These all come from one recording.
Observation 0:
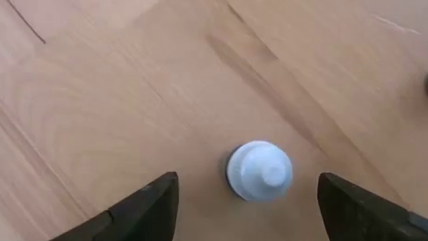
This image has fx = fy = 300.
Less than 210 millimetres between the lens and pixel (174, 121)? yes
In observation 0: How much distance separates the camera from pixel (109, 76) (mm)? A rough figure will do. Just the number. 125
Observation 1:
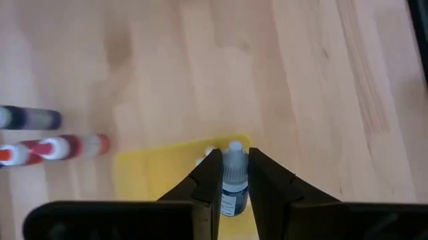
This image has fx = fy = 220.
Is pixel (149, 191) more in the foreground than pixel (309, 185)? no
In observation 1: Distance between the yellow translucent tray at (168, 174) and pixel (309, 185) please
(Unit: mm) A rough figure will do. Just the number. 301
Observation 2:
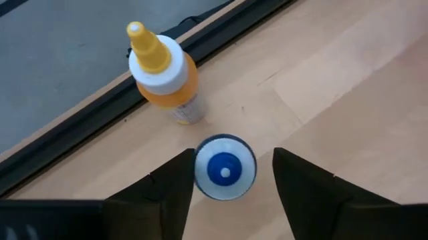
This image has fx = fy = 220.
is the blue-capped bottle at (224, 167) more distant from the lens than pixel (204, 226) no
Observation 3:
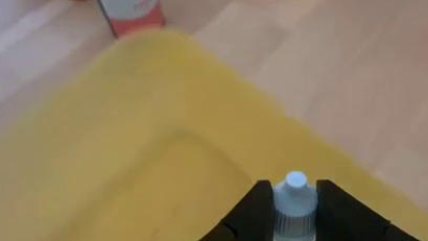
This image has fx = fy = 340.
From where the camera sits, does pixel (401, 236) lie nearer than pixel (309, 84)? yes
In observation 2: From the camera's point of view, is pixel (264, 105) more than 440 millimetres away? no
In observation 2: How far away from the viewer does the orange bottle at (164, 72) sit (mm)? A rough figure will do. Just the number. 100
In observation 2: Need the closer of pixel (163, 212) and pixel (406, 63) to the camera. pixel (163, 212)
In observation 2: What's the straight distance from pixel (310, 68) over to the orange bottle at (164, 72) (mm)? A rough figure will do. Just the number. 157
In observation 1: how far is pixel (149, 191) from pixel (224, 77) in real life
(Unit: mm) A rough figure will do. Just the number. 219
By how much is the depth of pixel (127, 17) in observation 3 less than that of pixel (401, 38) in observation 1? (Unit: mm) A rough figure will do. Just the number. 99
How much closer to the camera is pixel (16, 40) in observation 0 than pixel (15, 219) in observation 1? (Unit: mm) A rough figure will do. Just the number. 251
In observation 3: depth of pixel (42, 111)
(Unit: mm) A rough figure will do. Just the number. 213
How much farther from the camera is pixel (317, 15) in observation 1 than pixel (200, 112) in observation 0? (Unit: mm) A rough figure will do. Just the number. 197
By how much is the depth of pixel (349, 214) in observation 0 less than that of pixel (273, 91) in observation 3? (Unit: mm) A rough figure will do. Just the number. 124
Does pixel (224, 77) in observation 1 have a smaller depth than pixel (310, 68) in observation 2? no
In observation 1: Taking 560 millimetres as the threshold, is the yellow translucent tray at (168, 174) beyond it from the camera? no
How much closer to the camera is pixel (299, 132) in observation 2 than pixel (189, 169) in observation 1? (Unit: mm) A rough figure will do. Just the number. 146
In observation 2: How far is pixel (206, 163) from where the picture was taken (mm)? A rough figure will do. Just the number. 92
